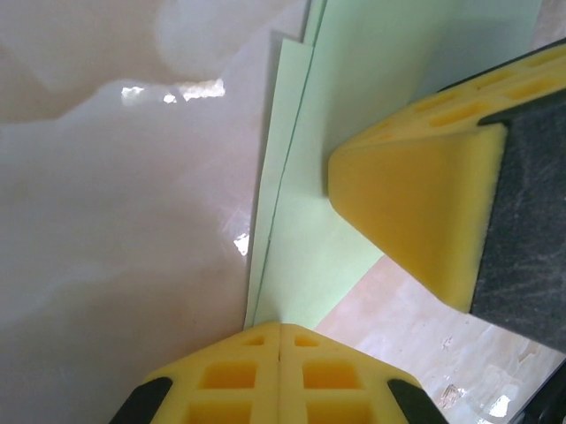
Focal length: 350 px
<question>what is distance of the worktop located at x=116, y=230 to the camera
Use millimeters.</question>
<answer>Somewhere near 63 mm.</answer>
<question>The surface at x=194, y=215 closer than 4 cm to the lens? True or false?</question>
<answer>false</answer>
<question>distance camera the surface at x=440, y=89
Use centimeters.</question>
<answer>It's about 10.1 cm away.</answer>
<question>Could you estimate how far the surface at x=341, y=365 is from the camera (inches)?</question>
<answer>Around 2.8 in.</answer>
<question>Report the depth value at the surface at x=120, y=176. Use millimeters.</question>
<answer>61 mm.</answer>
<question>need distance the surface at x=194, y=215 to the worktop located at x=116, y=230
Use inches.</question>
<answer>Approximately 0.6 in.</answer>
